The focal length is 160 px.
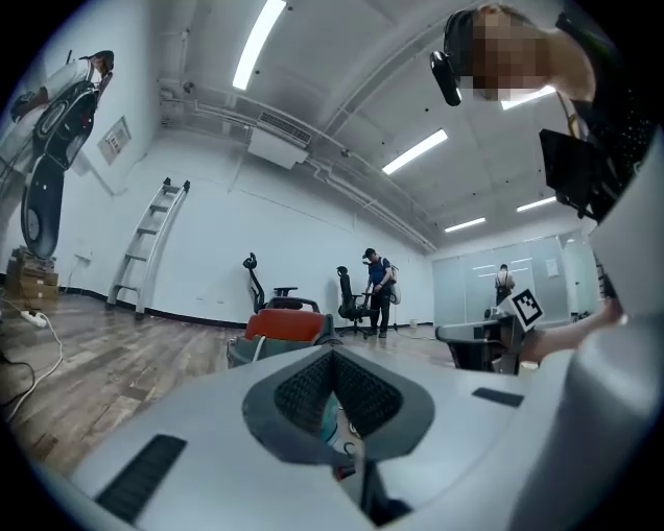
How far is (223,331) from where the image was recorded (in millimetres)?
1736

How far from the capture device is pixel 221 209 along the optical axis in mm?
2123

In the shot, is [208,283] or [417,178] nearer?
[208,283]

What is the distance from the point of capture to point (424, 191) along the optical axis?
3935 mm

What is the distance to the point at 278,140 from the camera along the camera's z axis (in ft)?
6.925

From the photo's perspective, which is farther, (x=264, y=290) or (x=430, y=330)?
(x=430, y=330)

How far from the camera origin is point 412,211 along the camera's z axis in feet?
15.621

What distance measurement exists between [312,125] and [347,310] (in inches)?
134.40

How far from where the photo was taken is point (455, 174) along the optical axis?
3.102 metres

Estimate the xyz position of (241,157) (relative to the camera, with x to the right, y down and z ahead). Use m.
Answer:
(-1.678, -2.023, 2.352)

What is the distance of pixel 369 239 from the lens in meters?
3.908

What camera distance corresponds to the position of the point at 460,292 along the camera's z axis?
14.392ft

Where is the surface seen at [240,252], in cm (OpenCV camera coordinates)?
(-140.0, -19.2, 221.8)

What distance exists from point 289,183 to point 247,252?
5.419 ft

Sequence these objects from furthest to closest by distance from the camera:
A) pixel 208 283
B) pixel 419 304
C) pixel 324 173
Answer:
1. pixel 419 304
2. pixel 324 173
3. pixel 208 283

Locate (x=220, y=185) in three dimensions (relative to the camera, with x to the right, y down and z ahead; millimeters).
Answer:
(-1847, -1339, 2134)

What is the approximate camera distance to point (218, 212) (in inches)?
82.21

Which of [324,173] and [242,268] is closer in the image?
[242,268]

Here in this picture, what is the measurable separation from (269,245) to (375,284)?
199.3 cm

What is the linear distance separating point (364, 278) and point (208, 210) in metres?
3.299

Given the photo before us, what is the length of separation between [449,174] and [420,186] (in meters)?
0.844

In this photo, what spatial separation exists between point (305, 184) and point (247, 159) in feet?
4.114

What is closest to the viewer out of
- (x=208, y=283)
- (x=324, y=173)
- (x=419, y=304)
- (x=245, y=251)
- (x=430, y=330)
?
(x=208, y=283)
